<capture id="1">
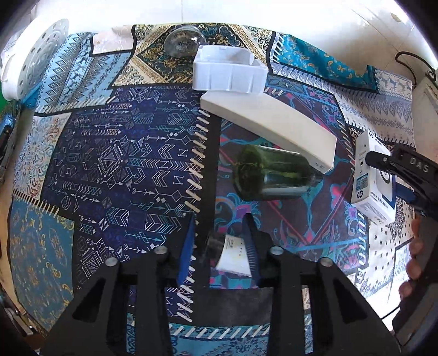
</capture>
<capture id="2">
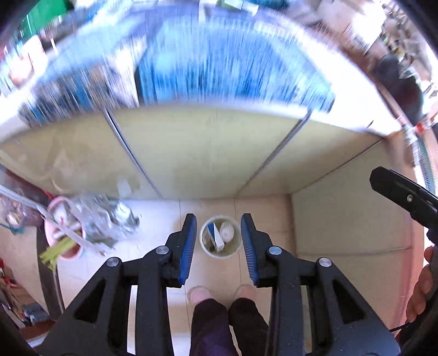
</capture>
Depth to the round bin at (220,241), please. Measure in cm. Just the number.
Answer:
65
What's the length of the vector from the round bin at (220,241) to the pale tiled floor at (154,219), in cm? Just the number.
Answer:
36
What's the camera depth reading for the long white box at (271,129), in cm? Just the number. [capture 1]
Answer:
15
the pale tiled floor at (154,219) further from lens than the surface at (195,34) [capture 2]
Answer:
Yes
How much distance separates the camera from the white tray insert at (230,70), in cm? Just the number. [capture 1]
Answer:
13
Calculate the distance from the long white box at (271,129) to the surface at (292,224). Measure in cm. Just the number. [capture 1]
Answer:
9
